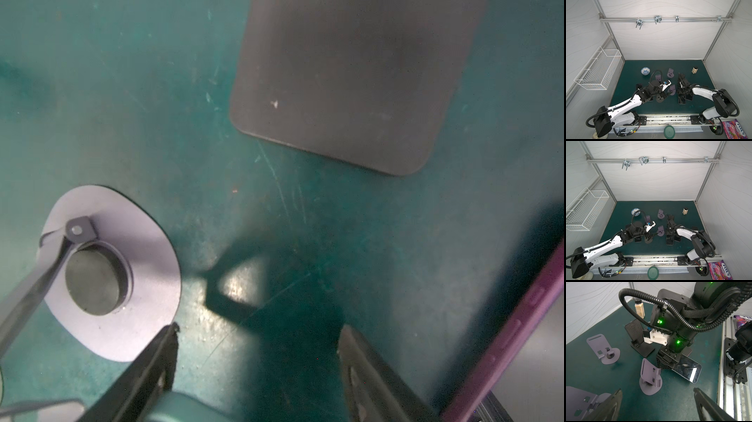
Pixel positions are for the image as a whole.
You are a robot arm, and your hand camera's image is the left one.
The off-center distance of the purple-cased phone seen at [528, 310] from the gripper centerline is 3.4 inches to the right.
